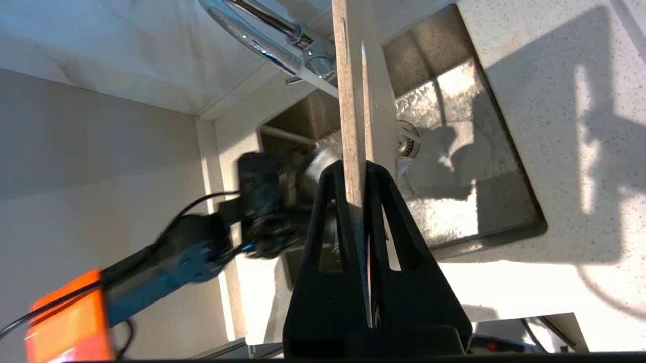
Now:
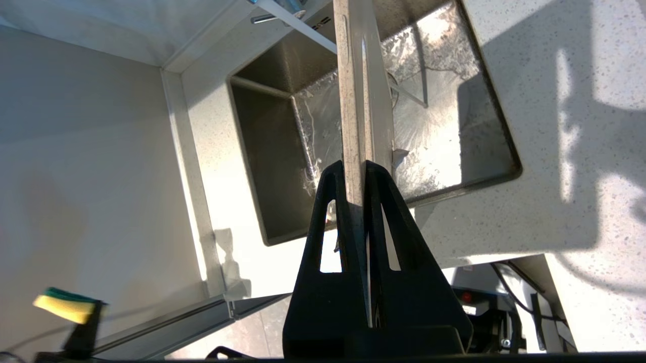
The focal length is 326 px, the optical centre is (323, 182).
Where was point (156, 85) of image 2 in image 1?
[191, 132]
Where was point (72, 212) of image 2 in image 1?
[110, 253]
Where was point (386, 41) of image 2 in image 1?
[408, 94]
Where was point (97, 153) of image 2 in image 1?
[135, 196]
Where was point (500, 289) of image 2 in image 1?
[527, 340]
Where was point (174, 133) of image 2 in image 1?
[205, 177]
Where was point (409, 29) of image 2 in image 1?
[429, 83]
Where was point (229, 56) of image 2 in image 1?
[260, 107]
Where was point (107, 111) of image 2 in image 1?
[146, 157]
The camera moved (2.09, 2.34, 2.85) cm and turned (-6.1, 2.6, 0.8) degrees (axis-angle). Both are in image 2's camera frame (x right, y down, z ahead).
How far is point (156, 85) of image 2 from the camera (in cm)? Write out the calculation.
Same point in image 1: (191, 132)
Lens distortion: small
Without the rotation = (191, 132) rotated by (6.1, -2.6, -0.8) degrees = (169, 96)
Shift in x = 169 − 156 = 13 px
Pixels from centre = 169 − 323 = -154 px
Depth = (focal length × move right − pixels from centre × move ahead) ÷ shift = (326 × 2.09 − (-154) × 2.85) ÷ 13 = (681.34 − (-438.9)) ÷ 13 = 1120.24 ÷ 13 = 86.2 cm
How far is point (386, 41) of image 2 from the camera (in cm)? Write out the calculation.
Same point in image 1: (408, 94)
Lens distortion: small
Without the rotation = (408, 94) rotated by (6.1, -2.6, -0.8) degrees = (394, 56)
Shift in y = 56 − 41 = 15 px
Pixels from centre = 56 − 182 = -126 px
Depth = (focal length × move down − pixels from centre × move ahead) ÷ shift = (326 × 2.34 − (-126) × 2.85) ÷ 15 = (762.84 − (-359.1)) ÷ 15 = 1121.94 ÷ 15 = 74.8 cm
